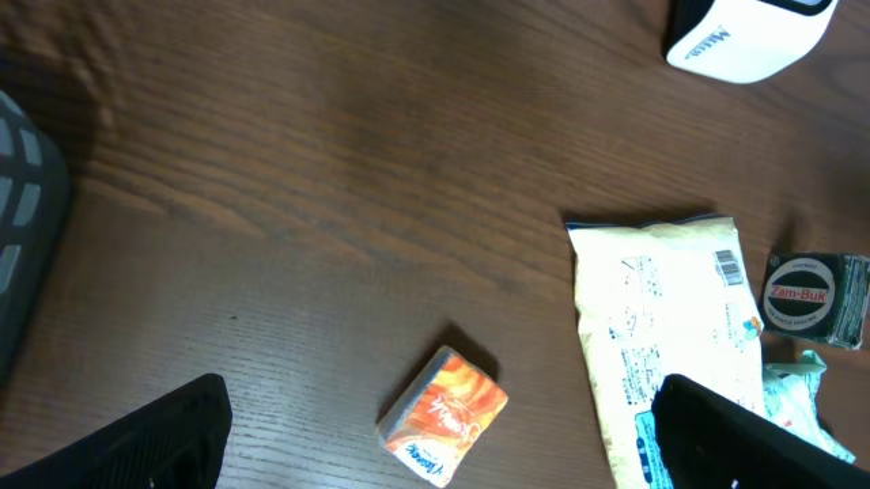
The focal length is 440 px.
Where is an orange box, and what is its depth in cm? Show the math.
Position in the image: (451, 402)
Endpoints: (404, 464), (479, 370)
Size in pixels = sqrt((479 - 404)**2 + (464 - 370)**2) = 120 px
True size ~ 7.3 cm
Distance = focal length * true size / size in pixels = 440 * 7.3 / 120 = 26.8 cm
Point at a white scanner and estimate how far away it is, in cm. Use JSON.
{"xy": [738, 38], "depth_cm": 30.0}
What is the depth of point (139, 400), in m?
0.27
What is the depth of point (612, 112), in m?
0.33
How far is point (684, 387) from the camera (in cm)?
8.5
